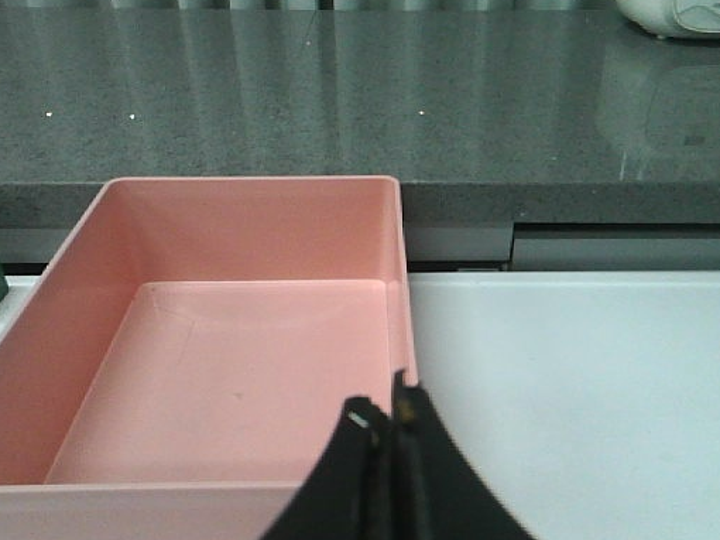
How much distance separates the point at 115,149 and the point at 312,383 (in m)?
0.305

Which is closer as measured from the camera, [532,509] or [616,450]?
[532,509]

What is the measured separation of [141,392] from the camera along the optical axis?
0.508 m

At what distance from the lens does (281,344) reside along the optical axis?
551 millimetres

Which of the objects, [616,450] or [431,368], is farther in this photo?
[431,368]

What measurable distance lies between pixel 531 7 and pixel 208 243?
76.9 cm

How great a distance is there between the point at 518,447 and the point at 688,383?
148 millimetres

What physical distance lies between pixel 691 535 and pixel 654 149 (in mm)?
365

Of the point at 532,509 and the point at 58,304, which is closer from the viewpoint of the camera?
the point at 532,509

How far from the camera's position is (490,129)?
0.686 m

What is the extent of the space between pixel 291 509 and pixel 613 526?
1.272ft

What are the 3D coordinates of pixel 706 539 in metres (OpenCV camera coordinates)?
(0.201, 0.155, 0.404)

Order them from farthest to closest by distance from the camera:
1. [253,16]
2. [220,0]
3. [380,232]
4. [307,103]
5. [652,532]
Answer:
[220,0] → [253,16] → [307,103] → [380,232] → [652,532]

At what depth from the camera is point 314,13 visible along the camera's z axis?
106.6cm

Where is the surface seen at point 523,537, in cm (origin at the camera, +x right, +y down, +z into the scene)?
(1.7, 2.8, 7.4)

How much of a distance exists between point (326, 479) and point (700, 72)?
2.899ft

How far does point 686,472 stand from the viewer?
44.5 cm

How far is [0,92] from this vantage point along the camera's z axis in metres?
0.774

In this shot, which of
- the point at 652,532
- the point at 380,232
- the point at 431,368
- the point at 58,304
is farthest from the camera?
the point at 380,232

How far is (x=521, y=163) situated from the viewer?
619 mm

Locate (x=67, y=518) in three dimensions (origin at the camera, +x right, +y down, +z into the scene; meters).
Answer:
(-0.135, 0.114, 0.329)

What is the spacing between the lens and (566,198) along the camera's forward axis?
59.4cm

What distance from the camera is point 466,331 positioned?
56.5 centimetres
